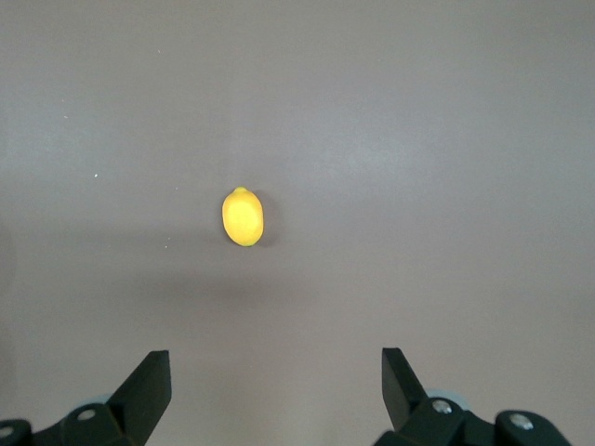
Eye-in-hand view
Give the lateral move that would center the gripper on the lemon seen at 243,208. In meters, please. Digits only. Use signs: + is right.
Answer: -0.069
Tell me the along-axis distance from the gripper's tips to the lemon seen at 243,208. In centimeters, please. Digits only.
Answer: 37.3
